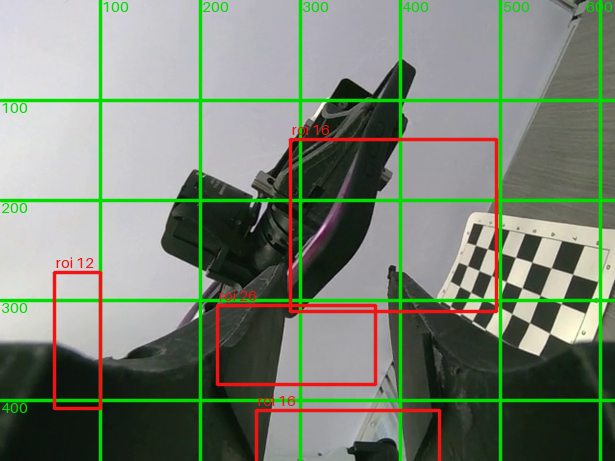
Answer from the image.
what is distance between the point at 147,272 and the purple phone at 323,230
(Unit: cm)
approx 65.4 centimeters

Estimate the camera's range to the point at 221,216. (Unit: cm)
Roughly 34.0 centimeters from the viewpoint.

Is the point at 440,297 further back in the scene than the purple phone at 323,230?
yes

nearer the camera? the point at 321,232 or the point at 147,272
the point at 321,232

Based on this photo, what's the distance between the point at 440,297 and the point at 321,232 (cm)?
I get 64.2 centimeters.

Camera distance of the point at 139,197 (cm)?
Somewhere near 70.4 centimeters.

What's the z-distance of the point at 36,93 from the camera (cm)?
65.5 centimeters from the camera.

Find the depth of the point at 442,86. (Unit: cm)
Maybe 70.5 centimeters.

